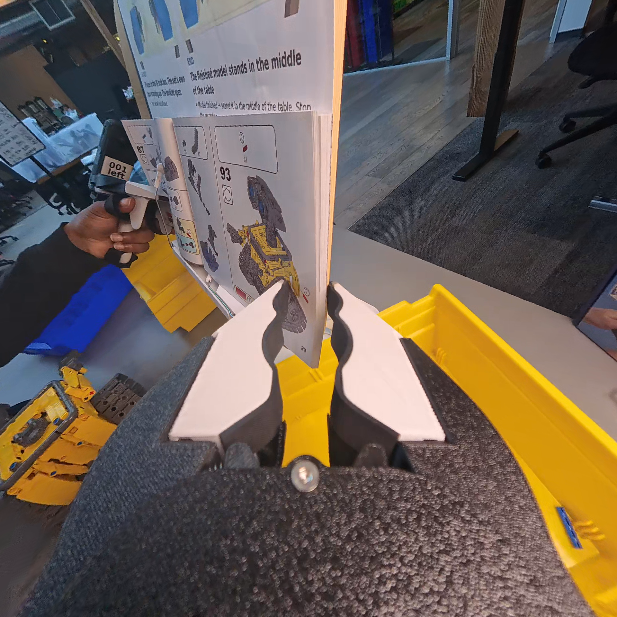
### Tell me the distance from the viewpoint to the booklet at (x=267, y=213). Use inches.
5.6 in

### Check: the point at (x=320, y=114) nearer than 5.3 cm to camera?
No

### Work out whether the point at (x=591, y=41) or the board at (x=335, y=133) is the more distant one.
The point at (x=591, y=41)

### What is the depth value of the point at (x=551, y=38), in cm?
228.3 cm

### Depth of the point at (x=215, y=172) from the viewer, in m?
0.173 m

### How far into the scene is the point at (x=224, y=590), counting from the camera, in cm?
3.8 cm

